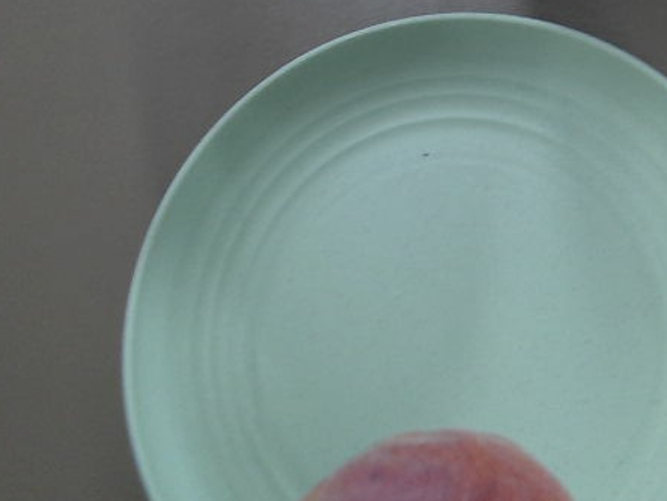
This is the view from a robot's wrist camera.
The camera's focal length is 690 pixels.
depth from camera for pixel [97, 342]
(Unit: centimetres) Its depth is about 28cm.
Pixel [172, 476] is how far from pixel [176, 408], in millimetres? It comes to 22mm.
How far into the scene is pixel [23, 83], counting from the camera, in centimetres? Somewhere near 30cm.
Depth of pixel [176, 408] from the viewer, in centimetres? I'd say 25cm.
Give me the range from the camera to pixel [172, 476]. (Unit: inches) Close to 10in.
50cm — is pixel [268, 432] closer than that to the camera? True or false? true
